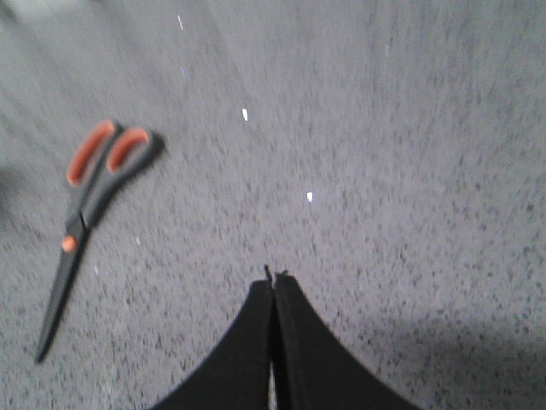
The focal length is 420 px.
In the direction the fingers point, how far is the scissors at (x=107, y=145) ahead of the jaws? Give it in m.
Looks like 0.243 m.
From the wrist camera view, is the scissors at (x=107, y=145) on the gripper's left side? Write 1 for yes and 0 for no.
1
